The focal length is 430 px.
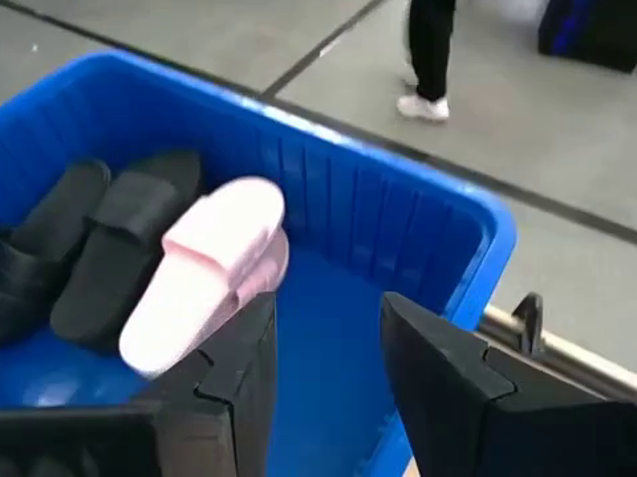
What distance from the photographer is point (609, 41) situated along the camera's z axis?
221.9cm

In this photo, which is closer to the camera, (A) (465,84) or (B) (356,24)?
(A) (465,84)

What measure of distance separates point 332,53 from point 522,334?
2.34m

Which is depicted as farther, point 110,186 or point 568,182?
point 568,182

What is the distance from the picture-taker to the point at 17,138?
0.51 metres

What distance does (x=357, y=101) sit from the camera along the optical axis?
223.0cm

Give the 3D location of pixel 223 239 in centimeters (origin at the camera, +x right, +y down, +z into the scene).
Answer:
(-10.3, 0.1, 46.4)

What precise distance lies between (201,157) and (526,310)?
1.428ft

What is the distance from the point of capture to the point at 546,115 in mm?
2106

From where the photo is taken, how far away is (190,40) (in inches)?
105.48

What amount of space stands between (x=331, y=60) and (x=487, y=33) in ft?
3.06

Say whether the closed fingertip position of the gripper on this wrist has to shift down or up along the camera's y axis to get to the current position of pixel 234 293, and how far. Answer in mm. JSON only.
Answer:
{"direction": "down", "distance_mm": 45}

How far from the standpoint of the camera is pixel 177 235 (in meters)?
0.47

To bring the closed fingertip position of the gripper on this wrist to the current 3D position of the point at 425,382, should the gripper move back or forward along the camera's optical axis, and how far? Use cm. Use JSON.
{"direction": "back", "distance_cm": 2.8}

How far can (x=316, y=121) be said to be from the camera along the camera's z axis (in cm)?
215.2

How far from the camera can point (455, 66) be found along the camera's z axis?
2369mm

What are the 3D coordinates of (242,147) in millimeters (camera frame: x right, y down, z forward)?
(-92, -110, 516)

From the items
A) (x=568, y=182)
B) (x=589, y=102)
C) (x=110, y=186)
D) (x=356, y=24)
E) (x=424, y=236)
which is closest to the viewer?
(x=424, y=236)

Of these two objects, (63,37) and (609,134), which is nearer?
(609,134)

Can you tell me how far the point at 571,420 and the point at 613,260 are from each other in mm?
1900

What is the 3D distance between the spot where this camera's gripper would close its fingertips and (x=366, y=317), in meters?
0.44

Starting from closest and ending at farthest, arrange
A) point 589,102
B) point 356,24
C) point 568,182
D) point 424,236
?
point 424,236 → point 568,182 → point 589,102 → point 356,24

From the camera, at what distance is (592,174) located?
73.93 inches

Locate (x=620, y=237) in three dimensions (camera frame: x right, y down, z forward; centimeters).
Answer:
(113.9, -0.3, 168.4)

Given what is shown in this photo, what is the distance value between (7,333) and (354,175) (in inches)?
17.83

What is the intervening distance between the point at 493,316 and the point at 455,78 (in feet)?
6.82

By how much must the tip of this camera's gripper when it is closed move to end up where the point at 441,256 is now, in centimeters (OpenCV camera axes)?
(12.1, 0.1, 34.2)
